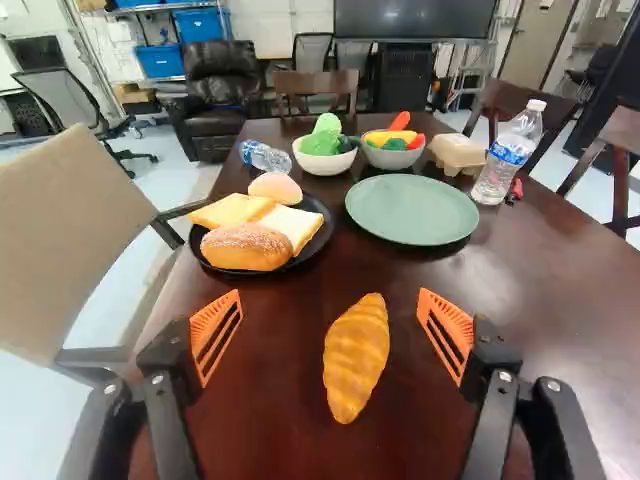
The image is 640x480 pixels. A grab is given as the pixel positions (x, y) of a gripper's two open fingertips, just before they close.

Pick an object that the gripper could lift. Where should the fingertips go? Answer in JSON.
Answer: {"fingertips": [[403, 227], [408, 251]]}

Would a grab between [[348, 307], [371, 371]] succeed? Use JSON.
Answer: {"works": false, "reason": "finger_hits_object"}

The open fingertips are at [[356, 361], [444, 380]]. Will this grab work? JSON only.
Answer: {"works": false, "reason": "finger_hits_object"}

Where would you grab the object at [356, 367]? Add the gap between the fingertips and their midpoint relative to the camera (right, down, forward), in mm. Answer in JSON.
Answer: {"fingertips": [[316, 343], [397, 355]], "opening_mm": 90, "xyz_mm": [30, 112, 263]}

